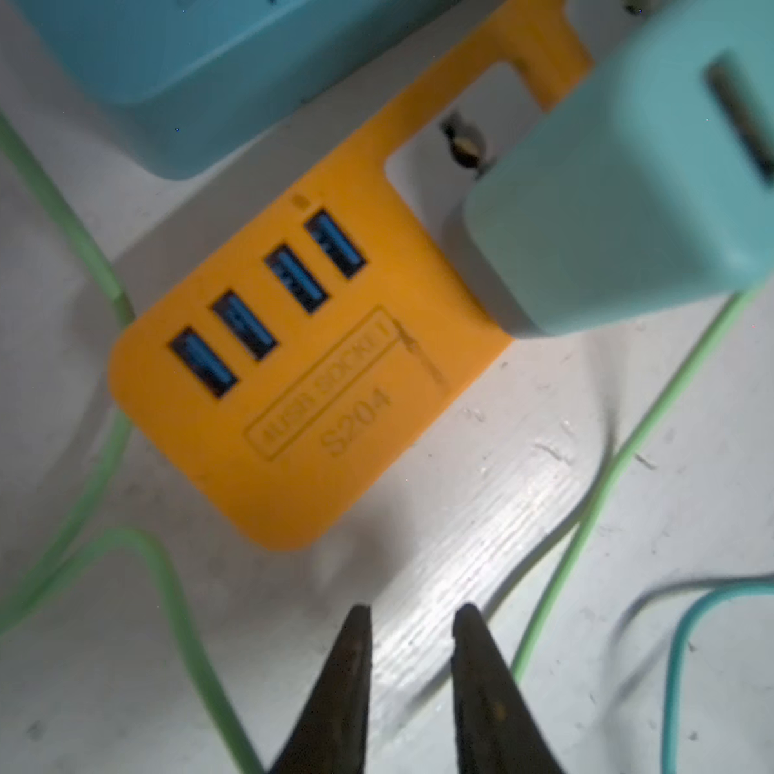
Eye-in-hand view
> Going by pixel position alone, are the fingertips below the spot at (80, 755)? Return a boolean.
False
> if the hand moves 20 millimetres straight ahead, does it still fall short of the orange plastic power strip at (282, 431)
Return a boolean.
False
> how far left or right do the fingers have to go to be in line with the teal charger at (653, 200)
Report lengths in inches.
1.2 inches right
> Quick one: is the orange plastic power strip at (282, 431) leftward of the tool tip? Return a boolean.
True
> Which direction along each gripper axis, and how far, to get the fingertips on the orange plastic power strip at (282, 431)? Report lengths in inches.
1.0 inches left, 1.7 inches up and 0.3 inches forward
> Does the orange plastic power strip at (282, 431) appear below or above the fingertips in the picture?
Above
